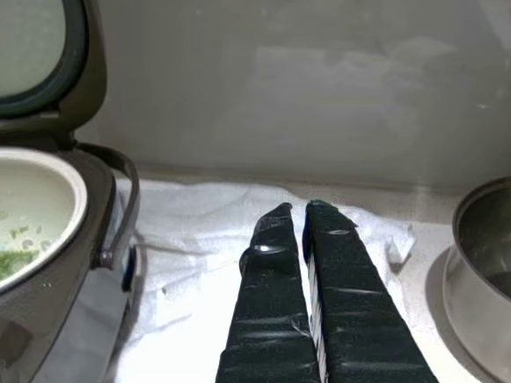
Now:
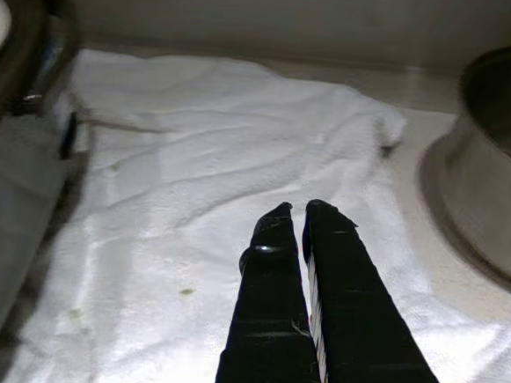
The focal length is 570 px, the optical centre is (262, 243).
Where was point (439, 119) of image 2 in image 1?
[445, 232]
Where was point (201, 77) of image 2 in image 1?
[236, 202]
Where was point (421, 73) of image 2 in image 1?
[428, 192]
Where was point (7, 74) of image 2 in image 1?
[87, 239]
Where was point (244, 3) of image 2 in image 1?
[272, 138]
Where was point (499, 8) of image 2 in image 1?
[492, 138]
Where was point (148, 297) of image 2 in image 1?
out of view
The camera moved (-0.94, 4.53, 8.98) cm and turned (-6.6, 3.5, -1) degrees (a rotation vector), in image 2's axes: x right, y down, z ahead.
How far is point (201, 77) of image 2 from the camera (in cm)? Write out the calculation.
In image 1: (236, 202)
Lens distortion: small
Corrected for the turn = (236, 202) rotated by (6.6, -3.5, 1) degrees = (202, 134)
Parallax in y = 134 - 77 = 57 px
Pixels from centre = 134 - 243 = -109 px
Depth = (focal length × move down - pixels from centre × move ahead) / parallax = (570 × 4.53 - (-109) × 8.98) / 57 = (2582.1 - (-978.82)) / 57 = 3560.92 / 57 = 62.5 cm
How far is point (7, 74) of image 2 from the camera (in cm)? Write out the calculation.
In image 1: (87, 239)
Lens distortion: small
Corrected for the turn = (87, 239) rotated by (6.6, -3.5, 1) degrees = (47, 169)
Parallax in y = 169 - 74 = 95 px
Pixels from centre = 169 - 243 = -74 px
Depth = (focal length × move down - pixels from centre × move ahead) / parallax = (570 × 4.53 - (-74) × 8.98) / 95 = (2582.1 - (-664.52)) / 95 = 3246.62 / 95 = 34.2 cm
